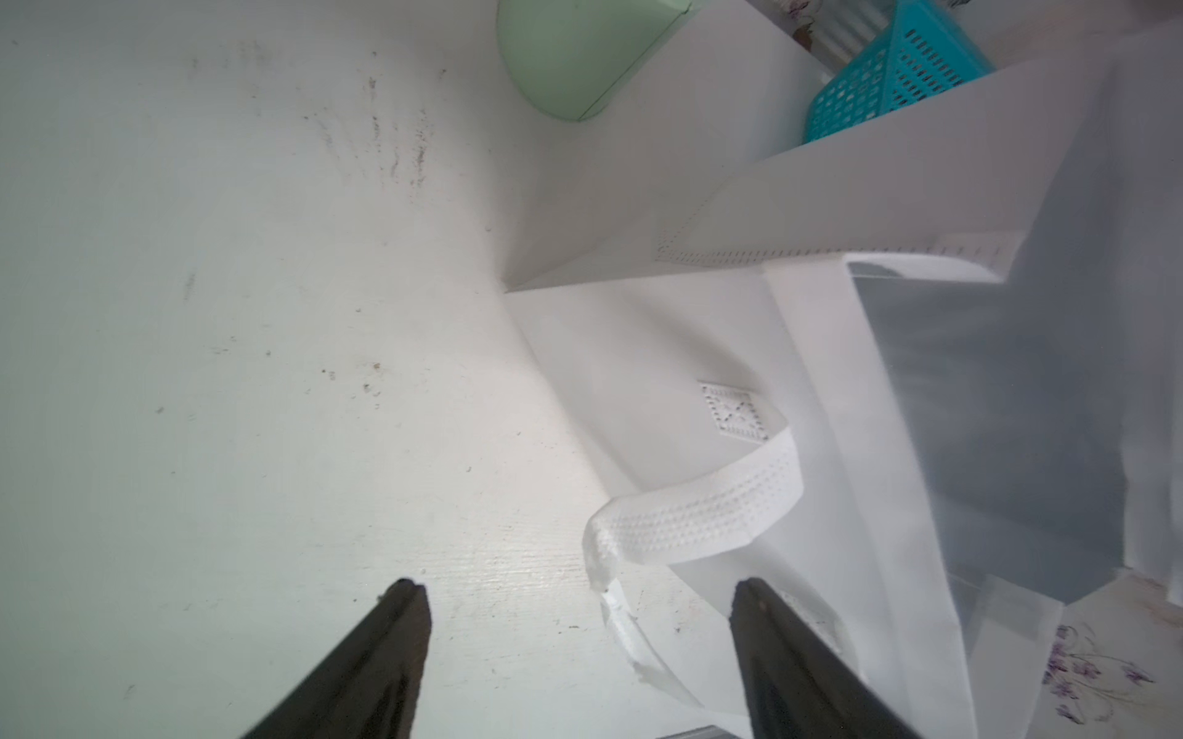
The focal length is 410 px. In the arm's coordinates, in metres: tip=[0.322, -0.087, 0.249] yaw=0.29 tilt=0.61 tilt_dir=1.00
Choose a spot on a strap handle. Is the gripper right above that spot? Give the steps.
Strap handle: pixel (705, 504)
Going straight down, the gripper lands at: (433, 412)
Error right in the image ≈ 0.045 m
Error up in the image ≈ 0.010 m, ignoring height (the point only appears below the landing spot because of the viewpoint)
Image right, in the arm's axes = (cos(yaw), sin(yaw)) = (cos(0.29), sin(0.29)) = (0.958, 0.286)
Image up, in the arm's axes = (-sin(yaw), cos(yaw)) = (-0.286, 0.958)
Move = error right × image right + error up × image up = 0.045 × (0.958, 0.286) + 0.010 × (-0.286, 0.958) = (0.040, 0.022) m
New position = tip + move = (0.322, -0.087) + (0.040, 0.022) = (0.362, -0.065) m
Length of the move = √(0.040² + 0.022²) = 0.046 m
Lined up (within 0.02 m)? 0.046 ≥ 0.02, so no
